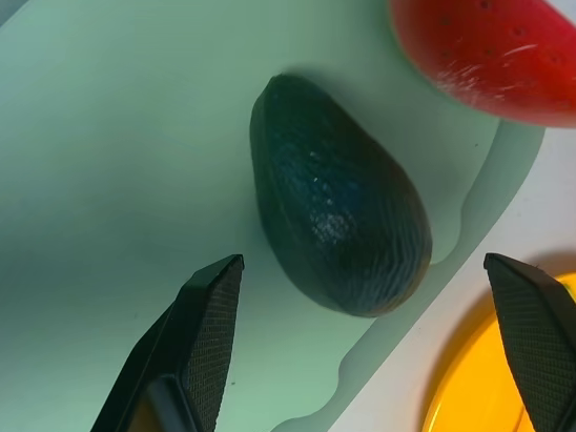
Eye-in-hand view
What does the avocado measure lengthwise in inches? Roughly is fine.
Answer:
roughly 4 inches
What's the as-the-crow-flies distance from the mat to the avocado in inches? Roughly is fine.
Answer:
roughly 3 inches
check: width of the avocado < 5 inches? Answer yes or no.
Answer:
yes
